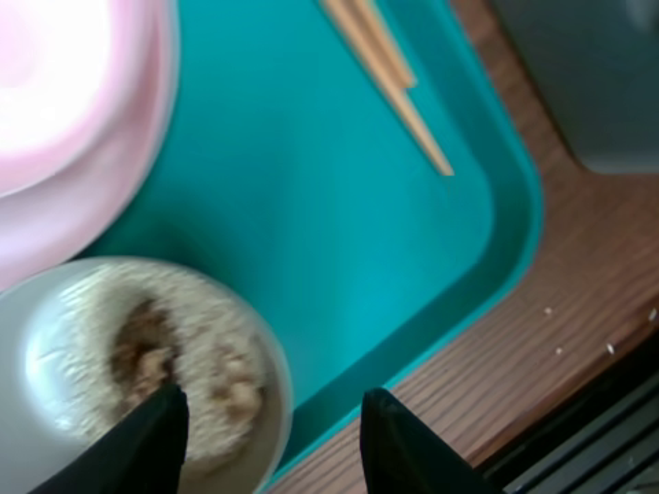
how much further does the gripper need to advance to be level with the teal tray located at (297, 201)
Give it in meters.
0.118 m.
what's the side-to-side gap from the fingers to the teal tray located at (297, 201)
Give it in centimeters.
Right 1.0 cm.
